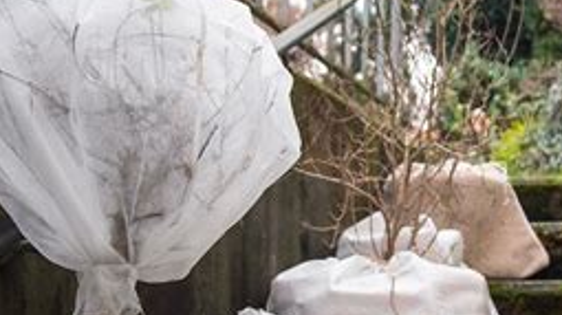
Tell me the distance from the viewpoint to the tied fabric knot located at (106,294). (Unit: m) No need to be exact.

1.9

Is pixel (82,31) or is pixel (353,283) the farther one from the camera?

pixel (353,283)

So is pixel (93,148) further from the camera than 0.8 m, would you say?

Yep.

depth from camera for pixel (190,219)
(Unit: m) No need to be exact.

1.9

